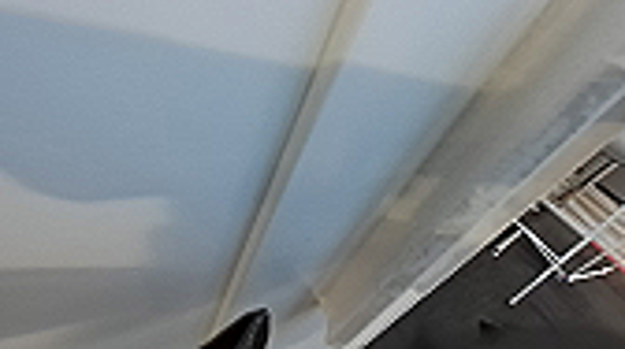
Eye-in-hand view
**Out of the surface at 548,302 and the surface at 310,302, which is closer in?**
The surface at 310,302 sits closer.

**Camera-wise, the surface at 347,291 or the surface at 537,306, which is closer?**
The surface at 347,291 is closest.

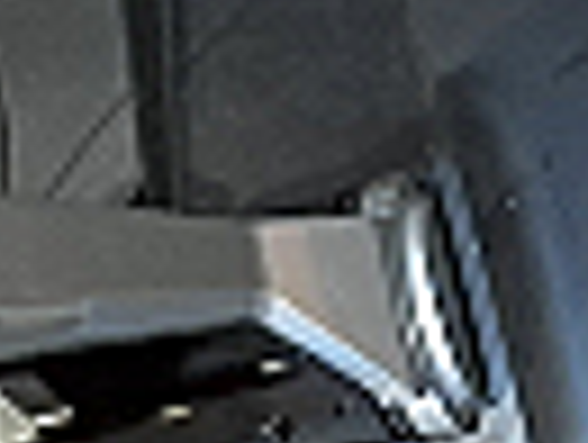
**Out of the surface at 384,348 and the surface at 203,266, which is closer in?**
The surface at 203,266 sits closer.

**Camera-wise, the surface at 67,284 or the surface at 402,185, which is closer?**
The surface at 67,284 is closest.

